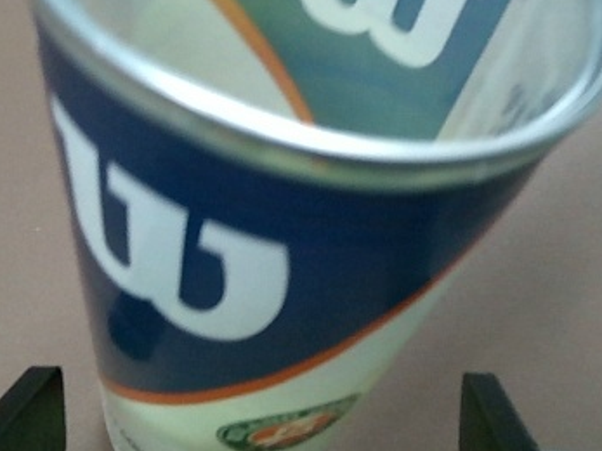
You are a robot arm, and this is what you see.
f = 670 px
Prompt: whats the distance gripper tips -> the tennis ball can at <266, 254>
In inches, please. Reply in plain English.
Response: Measured at the fingertips, my distance to the tennis ball can at <266, 254> is 3.9 in.

